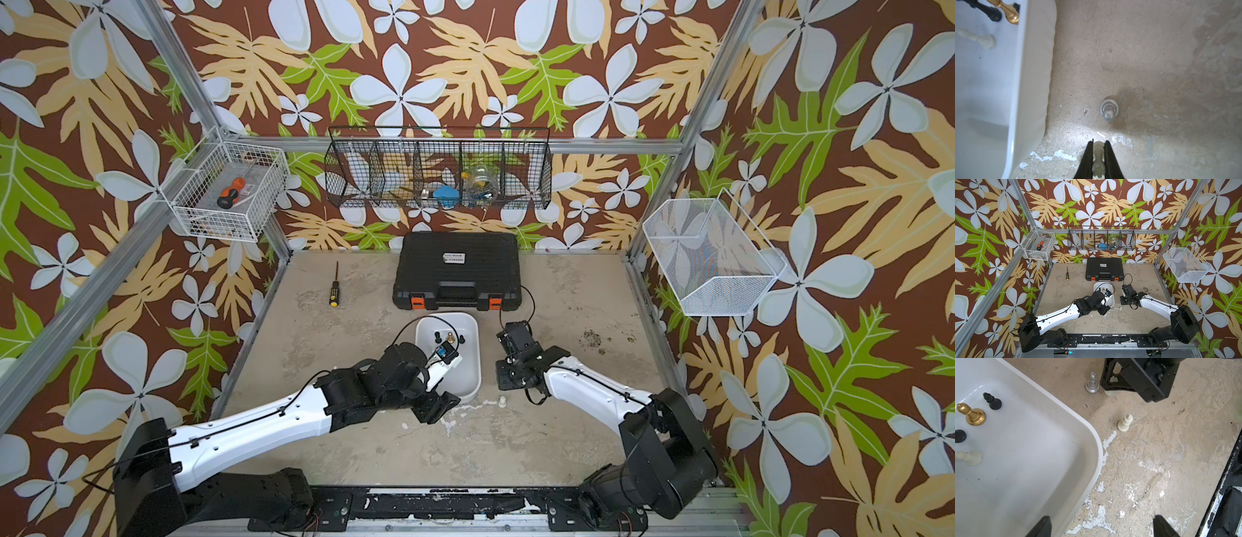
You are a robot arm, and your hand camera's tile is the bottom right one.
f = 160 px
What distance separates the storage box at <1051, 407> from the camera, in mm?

roughly 215 millimeters

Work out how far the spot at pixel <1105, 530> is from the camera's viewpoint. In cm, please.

roughly 23.2 centimeters

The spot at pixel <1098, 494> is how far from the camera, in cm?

roughly 24.1 centimeters

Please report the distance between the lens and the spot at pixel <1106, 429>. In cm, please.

roughly 26.4 centimeters

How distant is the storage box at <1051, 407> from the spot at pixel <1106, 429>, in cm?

roughly 9.5 centimeters

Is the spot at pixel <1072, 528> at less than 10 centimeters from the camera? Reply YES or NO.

NO

